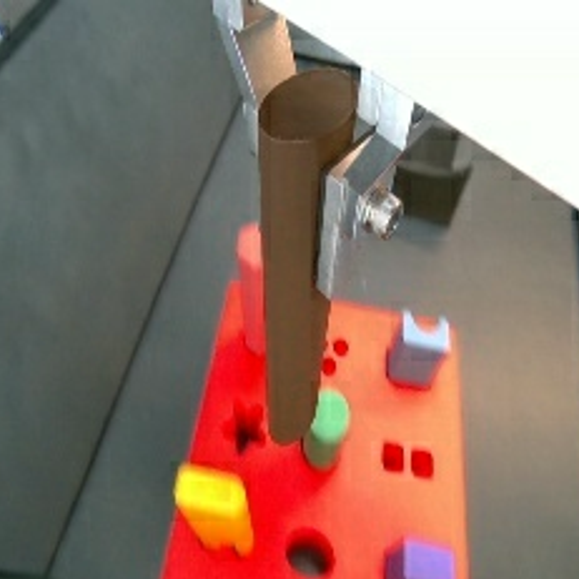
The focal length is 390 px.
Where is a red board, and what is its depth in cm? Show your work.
Position in the image: (399, 472)
Edge pixels: (190, 452), (464, 501)
Size in pixels = √((464 - 190)² + (501 - 452)²) = 278 px
True size ≈ 22.9 cm
Distance from the camera = focal length · true size / size in pixels = 390 · 22.9 / 278 = 32.1 cm
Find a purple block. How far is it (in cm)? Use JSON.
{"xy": [417, 572], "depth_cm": 25.2}
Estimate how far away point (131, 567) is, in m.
0.340
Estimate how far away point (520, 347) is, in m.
0.438
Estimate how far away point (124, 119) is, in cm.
44.7
